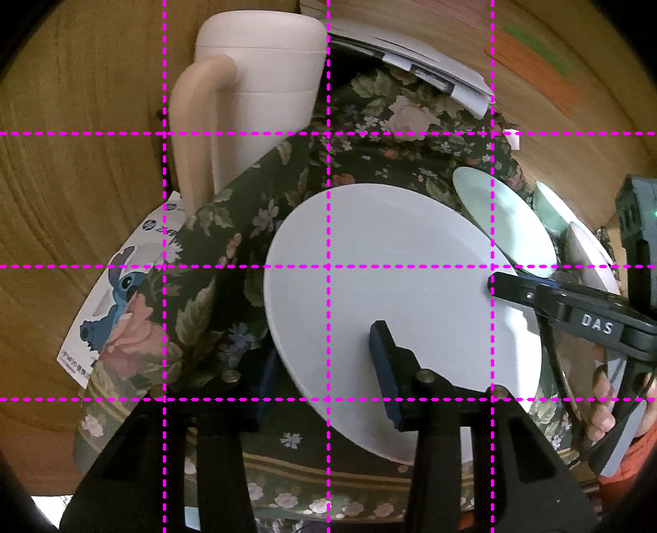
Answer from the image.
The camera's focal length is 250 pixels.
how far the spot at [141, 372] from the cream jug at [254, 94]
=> 14.1 centimetres
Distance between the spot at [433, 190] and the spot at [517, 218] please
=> 16.2 centimetres
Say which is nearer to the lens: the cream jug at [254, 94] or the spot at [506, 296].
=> The cream jug at [254, 94]
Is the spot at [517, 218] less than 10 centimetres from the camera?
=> No
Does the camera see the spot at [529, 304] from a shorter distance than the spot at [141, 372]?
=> No
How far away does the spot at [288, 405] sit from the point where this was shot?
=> 11.4 centimetres
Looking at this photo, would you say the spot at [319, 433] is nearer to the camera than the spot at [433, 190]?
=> Yes
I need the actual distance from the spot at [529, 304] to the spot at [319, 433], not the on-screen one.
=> 15.3 centimetres
